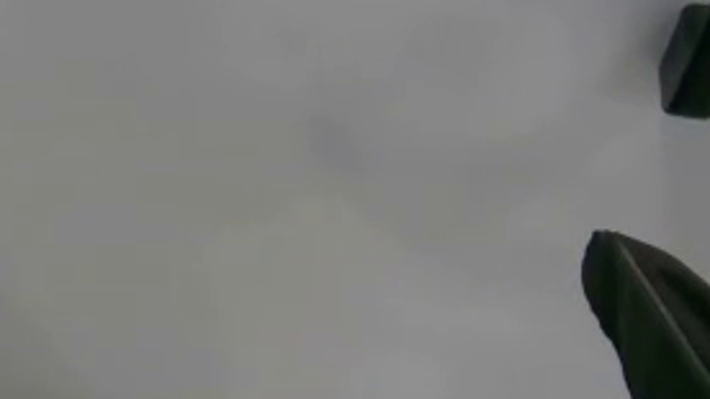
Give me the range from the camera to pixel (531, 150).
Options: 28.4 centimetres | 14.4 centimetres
28.4 centimetres
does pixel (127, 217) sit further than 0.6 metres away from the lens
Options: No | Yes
No
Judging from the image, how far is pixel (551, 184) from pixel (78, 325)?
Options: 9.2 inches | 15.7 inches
9.2 inches
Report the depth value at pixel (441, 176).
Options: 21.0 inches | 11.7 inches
11.7 inches
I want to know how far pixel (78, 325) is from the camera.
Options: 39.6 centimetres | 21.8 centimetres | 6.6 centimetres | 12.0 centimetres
39.6 centimetres
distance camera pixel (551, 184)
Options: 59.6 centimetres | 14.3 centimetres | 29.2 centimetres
29.2 centimetres
